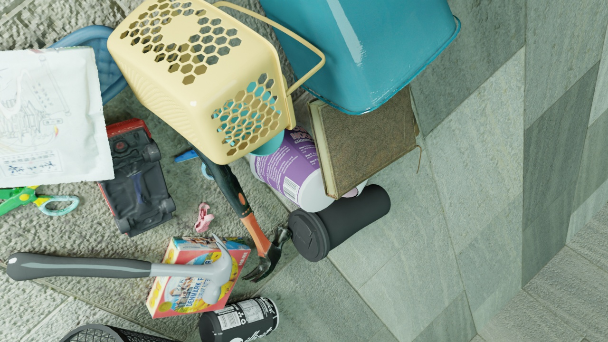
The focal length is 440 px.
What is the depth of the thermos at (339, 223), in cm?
87.4
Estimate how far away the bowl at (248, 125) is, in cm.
61.8
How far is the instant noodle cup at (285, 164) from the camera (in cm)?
71.0
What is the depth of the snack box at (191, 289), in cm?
76.2
